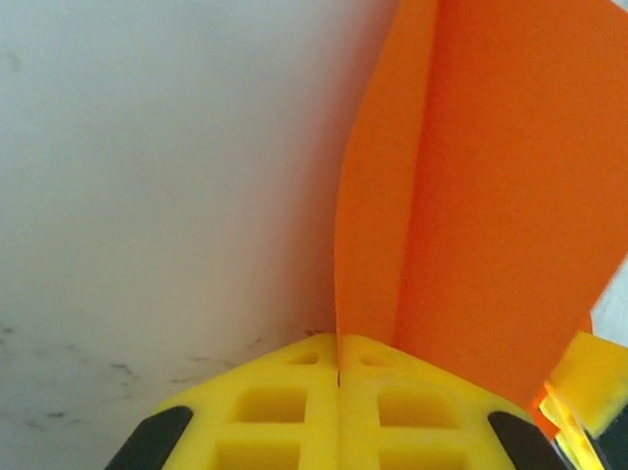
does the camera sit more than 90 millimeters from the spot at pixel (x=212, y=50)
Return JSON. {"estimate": false}
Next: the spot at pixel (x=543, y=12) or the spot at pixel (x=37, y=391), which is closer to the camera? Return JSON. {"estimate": "spot at pixel (x=37, y=391)"}
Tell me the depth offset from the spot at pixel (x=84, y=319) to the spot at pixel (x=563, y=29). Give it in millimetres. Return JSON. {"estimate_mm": 28}
